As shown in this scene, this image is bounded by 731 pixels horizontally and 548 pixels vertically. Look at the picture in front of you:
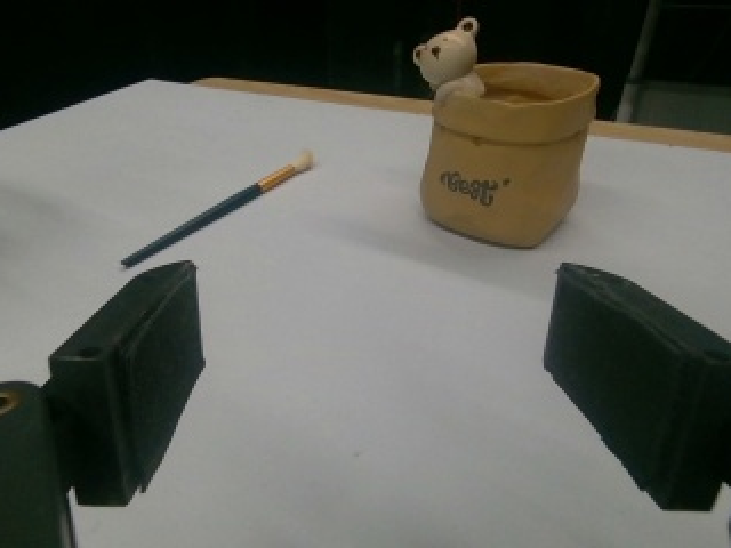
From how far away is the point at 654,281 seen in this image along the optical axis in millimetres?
240

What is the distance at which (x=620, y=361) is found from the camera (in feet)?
0.23

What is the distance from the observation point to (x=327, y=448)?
0.17 metres

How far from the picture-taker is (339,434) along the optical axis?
178 millimetres

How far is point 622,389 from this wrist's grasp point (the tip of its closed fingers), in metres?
0.06

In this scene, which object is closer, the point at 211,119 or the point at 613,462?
the point at 613,462

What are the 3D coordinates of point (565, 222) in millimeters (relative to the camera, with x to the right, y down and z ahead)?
(112, -29, 288)

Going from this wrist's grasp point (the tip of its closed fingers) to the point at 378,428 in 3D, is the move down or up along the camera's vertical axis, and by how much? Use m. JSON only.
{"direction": "down", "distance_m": 0.047}

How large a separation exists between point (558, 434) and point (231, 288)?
164 millimetres

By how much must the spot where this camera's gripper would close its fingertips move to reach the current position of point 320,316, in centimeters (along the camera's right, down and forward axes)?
(-2.2, 1.1, 11.9)

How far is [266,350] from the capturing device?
0.707 feet

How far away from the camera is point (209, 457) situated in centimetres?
17.2

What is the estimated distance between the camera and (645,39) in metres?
1.43

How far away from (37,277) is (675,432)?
0.31m

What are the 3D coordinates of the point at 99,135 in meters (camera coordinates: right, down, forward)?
(-0.260, -0.135, 0.465)

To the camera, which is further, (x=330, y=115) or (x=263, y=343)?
(x=330, y=115)

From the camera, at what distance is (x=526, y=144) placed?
9.18 inches

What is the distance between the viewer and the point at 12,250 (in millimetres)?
296

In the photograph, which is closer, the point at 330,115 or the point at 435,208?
the point at 435,208

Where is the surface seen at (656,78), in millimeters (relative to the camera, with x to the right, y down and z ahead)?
(820, -553, 1459)

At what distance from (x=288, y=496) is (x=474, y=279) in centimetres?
13.8

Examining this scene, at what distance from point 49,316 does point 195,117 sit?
0.31 metres

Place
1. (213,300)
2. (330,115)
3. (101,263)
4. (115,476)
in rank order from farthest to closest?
(330,115) > (101,263) > (213,300) > (115,476)

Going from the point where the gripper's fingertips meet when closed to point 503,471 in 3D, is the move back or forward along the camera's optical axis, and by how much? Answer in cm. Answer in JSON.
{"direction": "forward", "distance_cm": 5.1}

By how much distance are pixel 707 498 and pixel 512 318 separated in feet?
0.52

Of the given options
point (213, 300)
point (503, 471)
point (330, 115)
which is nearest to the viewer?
point (503, 471)

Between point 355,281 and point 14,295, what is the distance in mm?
187
